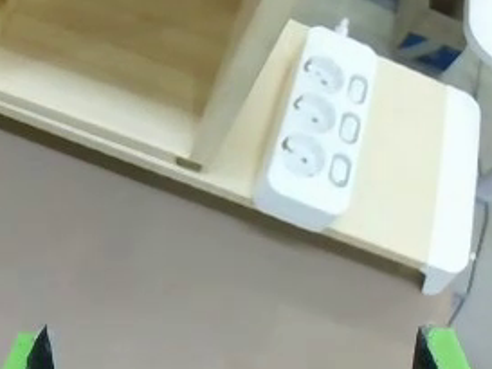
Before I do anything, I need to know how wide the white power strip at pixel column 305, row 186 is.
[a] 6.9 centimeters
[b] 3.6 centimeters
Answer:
a
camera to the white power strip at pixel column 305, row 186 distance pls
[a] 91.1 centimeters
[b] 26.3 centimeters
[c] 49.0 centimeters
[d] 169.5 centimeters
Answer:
c
